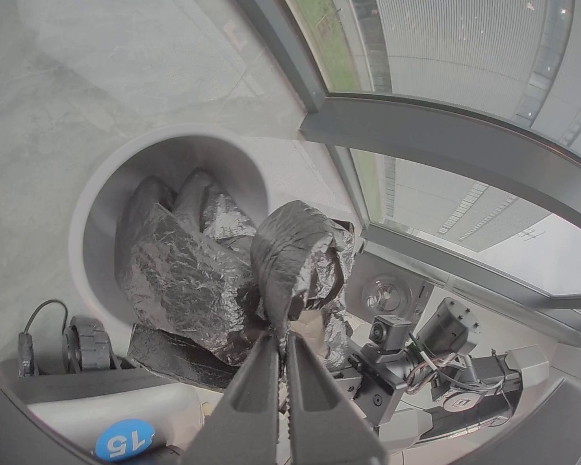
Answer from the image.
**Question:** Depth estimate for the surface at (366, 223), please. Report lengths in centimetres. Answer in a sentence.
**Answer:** The surface at (366, 223) has a depth from the camera of 173.9cm.

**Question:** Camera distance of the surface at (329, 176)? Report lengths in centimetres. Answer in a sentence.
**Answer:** The depth of the surface at (329, 176) is 91.6cm.

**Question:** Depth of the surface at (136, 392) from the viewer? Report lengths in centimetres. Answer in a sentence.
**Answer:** Relative to the camera, the surface at (136, 392) sits at a depth of 19.9cm.

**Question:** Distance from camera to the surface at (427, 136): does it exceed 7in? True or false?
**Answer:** True.

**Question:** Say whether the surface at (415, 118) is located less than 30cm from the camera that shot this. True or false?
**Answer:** False.

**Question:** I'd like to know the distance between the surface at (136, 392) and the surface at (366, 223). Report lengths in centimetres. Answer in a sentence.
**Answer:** distance from the surface at (136, 392) to the surface at (366, 223) is roughly 180.1cm

